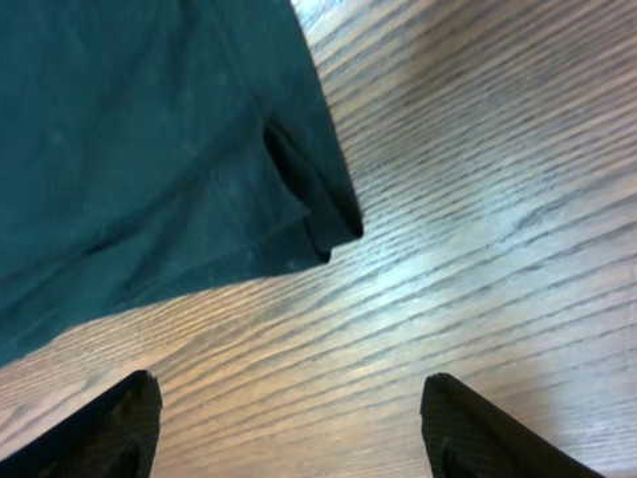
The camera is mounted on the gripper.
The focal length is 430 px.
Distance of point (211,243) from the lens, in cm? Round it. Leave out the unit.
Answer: 17
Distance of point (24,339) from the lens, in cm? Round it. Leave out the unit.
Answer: 21
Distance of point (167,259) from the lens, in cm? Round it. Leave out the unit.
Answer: 17
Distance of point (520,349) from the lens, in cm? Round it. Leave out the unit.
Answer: 18
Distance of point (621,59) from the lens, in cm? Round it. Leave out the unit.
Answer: 12
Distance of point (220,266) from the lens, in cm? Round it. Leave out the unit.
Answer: 17
